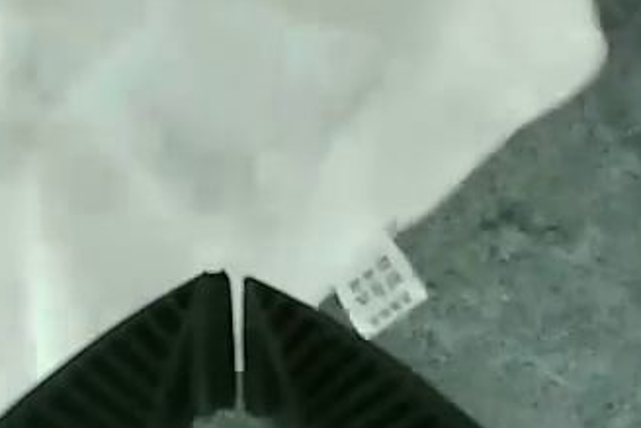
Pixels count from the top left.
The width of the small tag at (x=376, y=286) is 1.6 centimeters.
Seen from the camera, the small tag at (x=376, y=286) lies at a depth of 17.7 centimeters.
